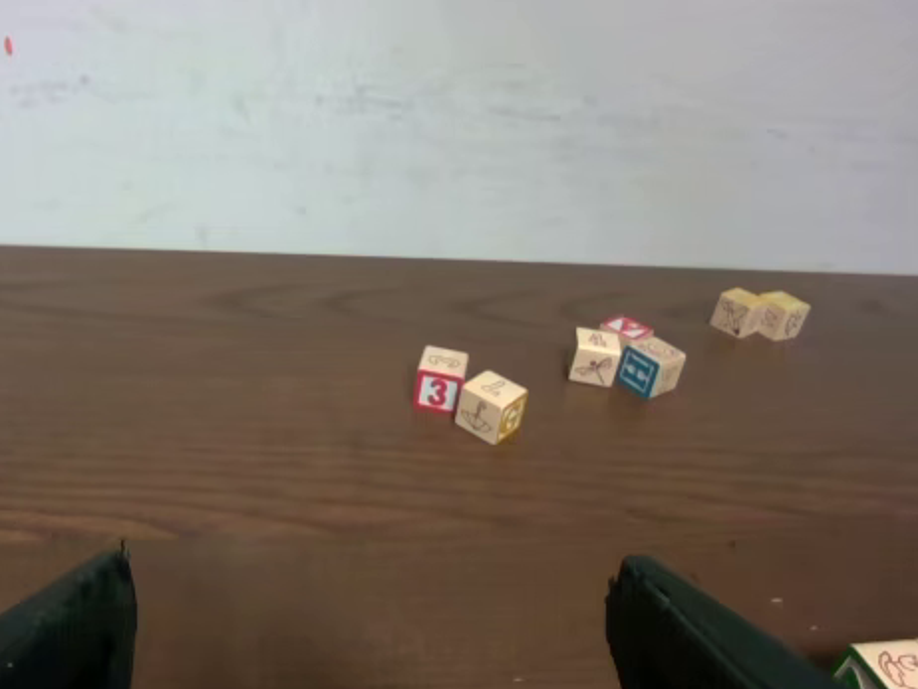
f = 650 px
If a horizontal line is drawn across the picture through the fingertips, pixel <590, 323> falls above it.
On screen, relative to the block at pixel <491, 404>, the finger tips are lower.
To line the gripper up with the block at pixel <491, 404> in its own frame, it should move 6.9 centimeters right and 12.0 centimeters down.
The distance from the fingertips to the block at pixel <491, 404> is 29.5 centimeters.
